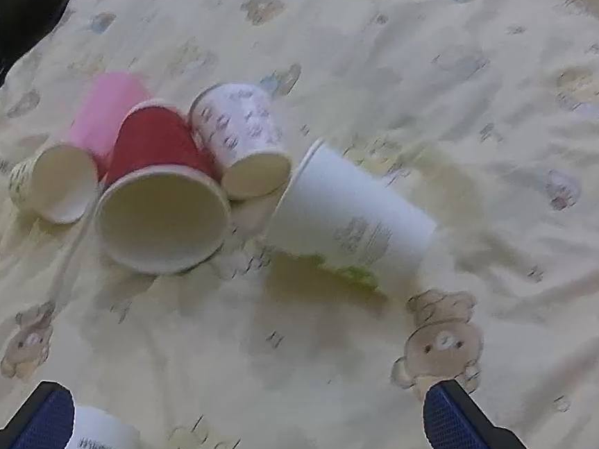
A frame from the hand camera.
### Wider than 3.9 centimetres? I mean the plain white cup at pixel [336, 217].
yes

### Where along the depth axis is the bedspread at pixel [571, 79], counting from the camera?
26.8 centimetres

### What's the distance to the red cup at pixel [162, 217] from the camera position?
26.9 centimetres

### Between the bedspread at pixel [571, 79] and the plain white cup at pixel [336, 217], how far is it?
27.9 centimetres

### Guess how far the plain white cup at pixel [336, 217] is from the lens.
21.6 centimetres

